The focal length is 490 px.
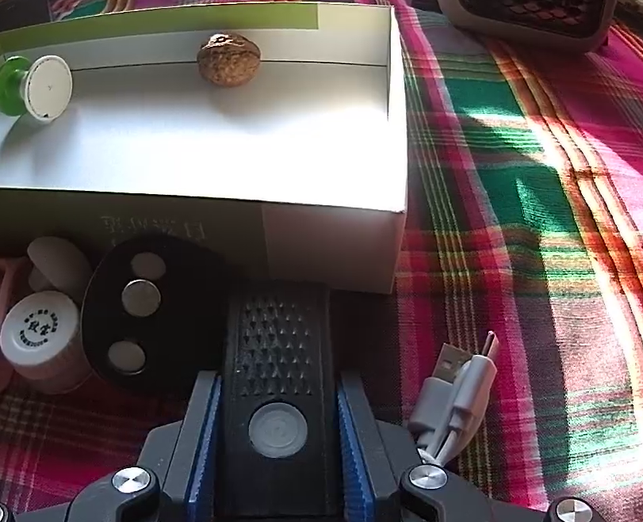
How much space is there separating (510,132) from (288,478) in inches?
7.15

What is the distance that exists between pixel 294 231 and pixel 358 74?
136 mm

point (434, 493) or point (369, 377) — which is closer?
point (434, 493)

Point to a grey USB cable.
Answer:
(459, 398)

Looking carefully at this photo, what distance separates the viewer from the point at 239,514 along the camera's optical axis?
0.089 meters

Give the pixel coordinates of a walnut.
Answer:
(229, 58)

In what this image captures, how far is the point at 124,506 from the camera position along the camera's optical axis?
0.067m

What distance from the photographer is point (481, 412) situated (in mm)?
118

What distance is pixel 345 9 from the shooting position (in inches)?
8.55

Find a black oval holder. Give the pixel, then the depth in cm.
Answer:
(150, 319), 12.0 cm

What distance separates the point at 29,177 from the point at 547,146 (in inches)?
9.25

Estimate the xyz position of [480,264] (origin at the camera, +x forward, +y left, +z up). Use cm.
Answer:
(15.9, -5.4, -0.1)

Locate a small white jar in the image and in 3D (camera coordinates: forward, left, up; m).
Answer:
(43, 339), at (0.119, 0.077, -0.022)

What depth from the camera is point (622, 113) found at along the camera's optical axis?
9.04 inches

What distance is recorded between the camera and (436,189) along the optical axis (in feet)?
0.599

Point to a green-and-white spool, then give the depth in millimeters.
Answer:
[35, 89], 199 millimeters

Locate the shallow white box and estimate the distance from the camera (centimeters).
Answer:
(332, 224), 12.8 centimeters

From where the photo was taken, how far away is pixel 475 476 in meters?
0.115

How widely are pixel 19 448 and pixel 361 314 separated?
0.365ft

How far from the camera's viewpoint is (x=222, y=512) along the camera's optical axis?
0.089 metres

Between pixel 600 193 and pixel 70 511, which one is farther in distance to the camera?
pixel 600 193

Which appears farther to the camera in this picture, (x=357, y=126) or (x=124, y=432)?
(x=357, y=126)

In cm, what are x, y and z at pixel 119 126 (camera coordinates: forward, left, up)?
(21.0, 9.4, 6.4)
